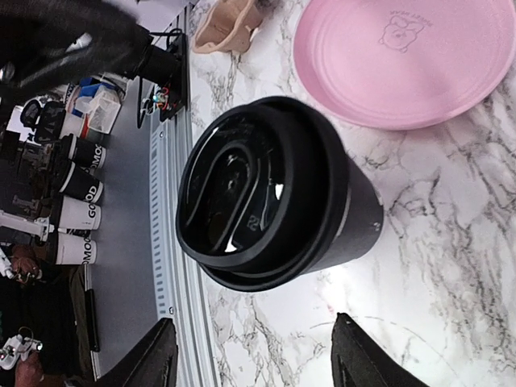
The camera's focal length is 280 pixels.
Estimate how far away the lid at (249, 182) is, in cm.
10.8
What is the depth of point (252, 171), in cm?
10.6
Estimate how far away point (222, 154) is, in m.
0.120
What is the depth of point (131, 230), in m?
0.465
